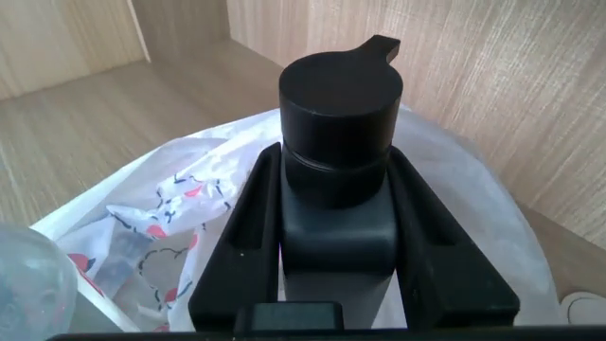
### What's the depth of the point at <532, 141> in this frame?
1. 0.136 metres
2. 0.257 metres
2. 0.257 metres

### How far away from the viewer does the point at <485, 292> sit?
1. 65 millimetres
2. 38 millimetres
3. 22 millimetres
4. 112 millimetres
1. 65 millimetres

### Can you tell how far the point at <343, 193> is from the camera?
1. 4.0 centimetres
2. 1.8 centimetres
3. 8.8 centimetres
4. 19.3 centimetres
3. 8.8 centimetres

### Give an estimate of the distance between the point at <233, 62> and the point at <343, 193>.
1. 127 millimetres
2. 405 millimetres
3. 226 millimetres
2. 405 millimetres

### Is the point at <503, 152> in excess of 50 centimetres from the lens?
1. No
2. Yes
1. No

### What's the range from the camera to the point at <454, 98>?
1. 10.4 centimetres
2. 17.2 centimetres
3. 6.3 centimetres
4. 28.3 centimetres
4. 28.3 centimetres

